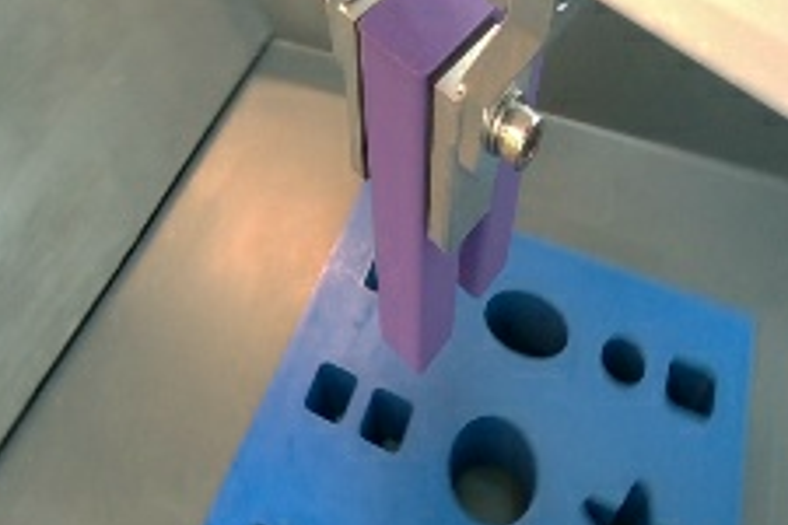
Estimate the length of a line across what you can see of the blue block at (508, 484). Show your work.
Actual span ~ 23.7 cm
Edges: (235, 464), (738, 501)
Apparent span = sqrt((738 - 235)**2 + (501 - 464)**2) = 504 px
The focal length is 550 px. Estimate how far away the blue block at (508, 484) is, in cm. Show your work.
Distance from the camera = focal length * actual span / apparent span = 550 * 23.7 / 504 = 25.9 cm
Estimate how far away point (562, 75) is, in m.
0.409
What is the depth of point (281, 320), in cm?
37.1
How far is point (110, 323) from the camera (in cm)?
38.2
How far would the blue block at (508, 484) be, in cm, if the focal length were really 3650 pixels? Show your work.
Distance from the camera = focal length * actual span / apparent span = 3650 * 23.7 / 504 = 171.6 cm
